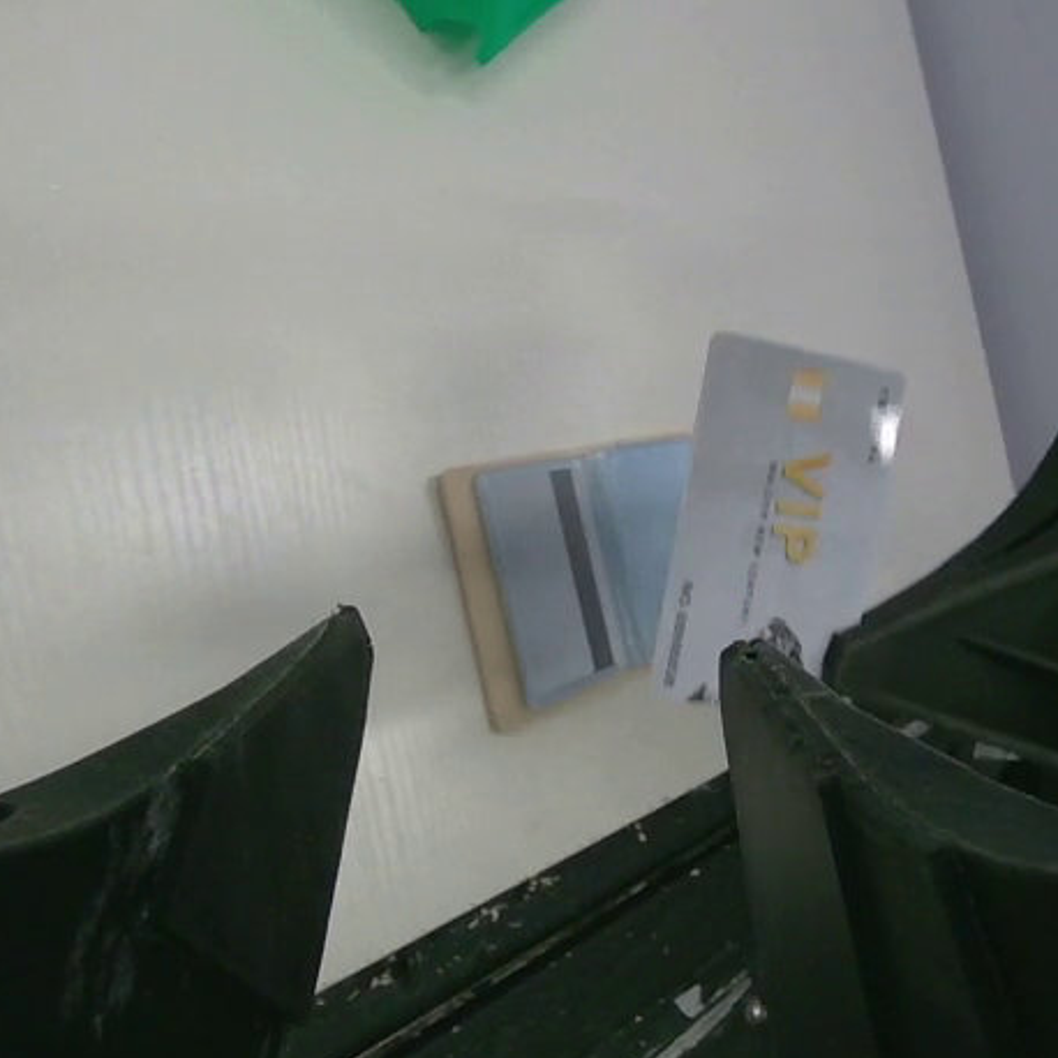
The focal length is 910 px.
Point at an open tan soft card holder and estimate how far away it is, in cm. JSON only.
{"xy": [472, 606], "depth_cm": 34.3}
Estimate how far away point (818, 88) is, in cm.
60.3
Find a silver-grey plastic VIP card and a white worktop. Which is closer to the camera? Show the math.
Silver-grey plastic VIP card: pixel (779, 546), depth ≈ 21.3 cm
White worktop: pixel (146, 326), depth ≈ 27.9 cm
Comparison: 21.3 < 27.9
Answer: silver-grey plastic VIP card
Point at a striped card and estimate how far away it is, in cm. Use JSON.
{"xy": [562, 590], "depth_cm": 37.1}
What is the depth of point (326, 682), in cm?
12.8
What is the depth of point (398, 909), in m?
0.309
